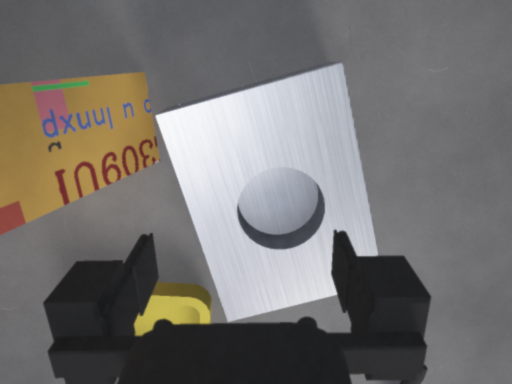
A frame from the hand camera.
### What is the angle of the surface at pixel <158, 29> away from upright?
90 degrees

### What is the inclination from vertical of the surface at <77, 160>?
21 degrees

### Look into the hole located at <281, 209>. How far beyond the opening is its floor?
0.017 metres

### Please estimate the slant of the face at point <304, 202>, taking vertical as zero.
90 degrees

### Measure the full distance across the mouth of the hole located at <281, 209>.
0.040 metres

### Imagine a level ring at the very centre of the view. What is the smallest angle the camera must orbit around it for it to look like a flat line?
72 degrees

